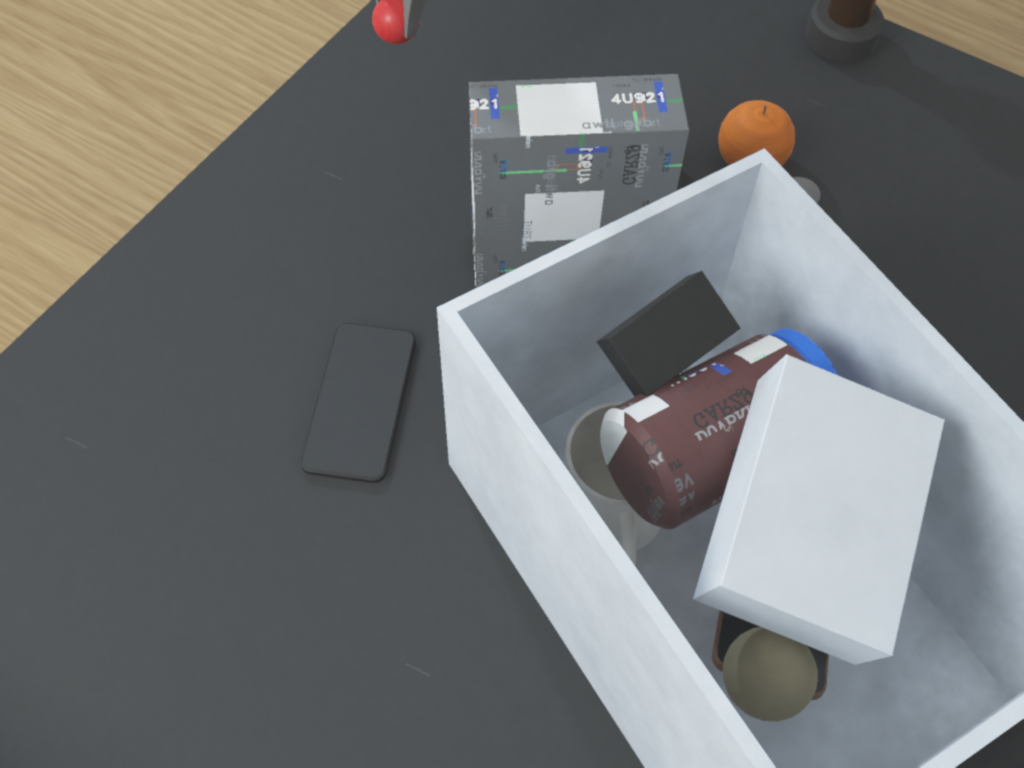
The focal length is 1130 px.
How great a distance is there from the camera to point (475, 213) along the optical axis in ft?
2.894

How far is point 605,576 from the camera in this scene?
25.75 inches

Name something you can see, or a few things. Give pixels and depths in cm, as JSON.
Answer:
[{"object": "box", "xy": [668, 334], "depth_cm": 73.9}]

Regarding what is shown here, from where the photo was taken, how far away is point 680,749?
68.2 cm

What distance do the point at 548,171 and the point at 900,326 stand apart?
0.280 meters

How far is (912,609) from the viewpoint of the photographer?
843mm

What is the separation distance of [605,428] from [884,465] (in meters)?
0.178

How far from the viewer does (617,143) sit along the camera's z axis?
825mm

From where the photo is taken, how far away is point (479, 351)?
69.7 cm

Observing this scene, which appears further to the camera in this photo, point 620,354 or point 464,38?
point 464,38

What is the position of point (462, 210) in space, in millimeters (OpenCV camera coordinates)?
(-45, -158, 1033)

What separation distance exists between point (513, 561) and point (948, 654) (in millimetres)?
325

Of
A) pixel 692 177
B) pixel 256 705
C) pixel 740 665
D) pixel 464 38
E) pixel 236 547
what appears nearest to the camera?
pixel 740 665

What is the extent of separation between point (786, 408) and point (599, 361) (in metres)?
0.232

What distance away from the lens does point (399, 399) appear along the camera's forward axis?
92.3 cm

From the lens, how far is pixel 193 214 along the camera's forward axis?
1.027 m

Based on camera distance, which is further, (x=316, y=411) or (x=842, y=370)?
(x=316, y=411)

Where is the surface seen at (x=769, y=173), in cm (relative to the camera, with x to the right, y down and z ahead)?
(17.7, -14.4, 77.6)
